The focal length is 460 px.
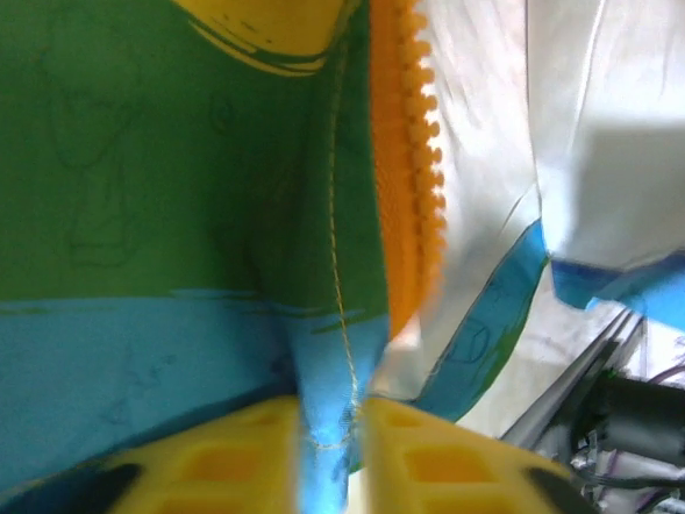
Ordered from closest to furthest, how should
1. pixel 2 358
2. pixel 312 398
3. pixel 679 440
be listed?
pixel 2 358
pixel 312 398
pixel 679 440

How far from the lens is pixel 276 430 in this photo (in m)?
0.07

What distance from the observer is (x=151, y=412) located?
0.07m

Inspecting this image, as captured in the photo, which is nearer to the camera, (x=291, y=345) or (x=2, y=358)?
(x=2, y=358)

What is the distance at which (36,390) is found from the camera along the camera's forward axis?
0.06m

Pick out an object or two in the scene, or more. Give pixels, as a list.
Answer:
- orange zipper [405, 144]

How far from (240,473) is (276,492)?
1.6 cm

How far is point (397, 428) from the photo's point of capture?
0.253 ft

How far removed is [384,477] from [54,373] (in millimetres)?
50

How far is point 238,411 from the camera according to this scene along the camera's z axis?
0.276 feet

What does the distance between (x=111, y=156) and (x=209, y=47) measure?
0.03 meters

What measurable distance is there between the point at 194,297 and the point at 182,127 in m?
0.03

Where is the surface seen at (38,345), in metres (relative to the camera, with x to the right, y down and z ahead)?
(-0.043, 0.013, 0.063)

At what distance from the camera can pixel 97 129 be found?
0.07m

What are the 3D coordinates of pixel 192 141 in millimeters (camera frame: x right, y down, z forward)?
(-27, -21, 81)

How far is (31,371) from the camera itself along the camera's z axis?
0.205 feet

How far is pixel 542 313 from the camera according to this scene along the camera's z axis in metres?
0.29
